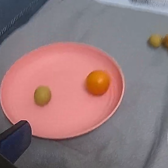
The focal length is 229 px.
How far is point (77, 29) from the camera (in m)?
0.500
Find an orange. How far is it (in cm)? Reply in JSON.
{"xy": [97, 82], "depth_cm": 34.8}
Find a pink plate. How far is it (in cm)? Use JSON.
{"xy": [60, 119], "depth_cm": 33.2}
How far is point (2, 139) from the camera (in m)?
0.100
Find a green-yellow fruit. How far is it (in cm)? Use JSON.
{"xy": [42, 96], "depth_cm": 34.6}
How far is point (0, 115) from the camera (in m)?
0.334
